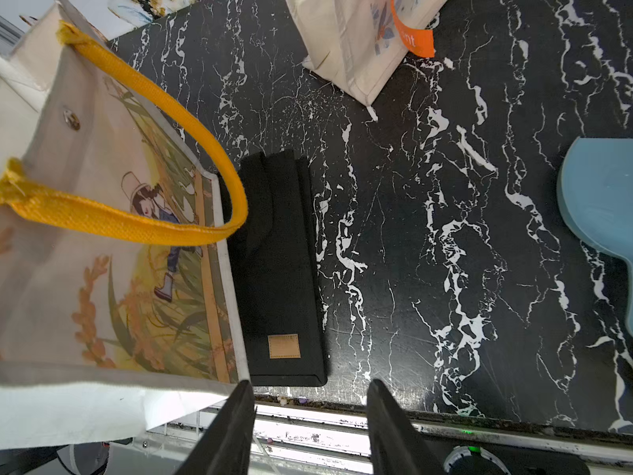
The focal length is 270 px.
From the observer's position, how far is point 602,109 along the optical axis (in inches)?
12.54

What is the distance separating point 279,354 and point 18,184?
33.0 cm

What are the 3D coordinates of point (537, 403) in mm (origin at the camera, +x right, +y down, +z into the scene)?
(242, 169, 293)

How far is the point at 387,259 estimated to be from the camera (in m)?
0.363

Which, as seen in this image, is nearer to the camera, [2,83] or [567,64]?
[2,83]

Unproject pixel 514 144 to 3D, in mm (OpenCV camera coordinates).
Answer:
(247, -108, 340)

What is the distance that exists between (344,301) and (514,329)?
20.0 centimetres

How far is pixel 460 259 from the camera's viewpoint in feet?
1.105

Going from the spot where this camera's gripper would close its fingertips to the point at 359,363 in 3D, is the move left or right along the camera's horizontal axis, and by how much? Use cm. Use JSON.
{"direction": "right", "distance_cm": 5.8}

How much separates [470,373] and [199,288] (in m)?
0.319

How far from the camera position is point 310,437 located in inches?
14.04

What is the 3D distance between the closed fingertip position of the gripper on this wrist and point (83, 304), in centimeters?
14.9

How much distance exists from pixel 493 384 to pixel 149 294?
367 mm

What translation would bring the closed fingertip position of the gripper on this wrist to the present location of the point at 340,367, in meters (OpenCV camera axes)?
(0.033, 0.113, 0.266)

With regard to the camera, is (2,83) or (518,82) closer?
(2,83)

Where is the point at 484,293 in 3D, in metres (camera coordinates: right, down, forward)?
(0.202, 0.063, 0.324)

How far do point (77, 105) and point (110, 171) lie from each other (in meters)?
0.046

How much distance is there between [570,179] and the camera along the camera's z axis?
30.5cm

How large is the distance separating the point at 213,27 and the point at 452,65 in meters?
0.454

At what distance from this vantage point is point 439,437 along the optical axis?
1.017 ft

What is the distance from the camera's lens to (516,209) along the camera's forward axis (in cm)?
32.8

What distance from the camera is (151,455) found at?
0.423 meters

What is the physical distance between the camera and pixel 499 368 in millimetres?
308

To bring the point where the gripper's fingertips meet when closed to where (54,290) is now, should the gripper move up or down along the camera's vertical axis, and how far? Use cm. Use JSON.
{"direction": "up", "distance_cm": 2.5}

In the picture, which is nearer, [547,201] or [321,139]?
[547,201]
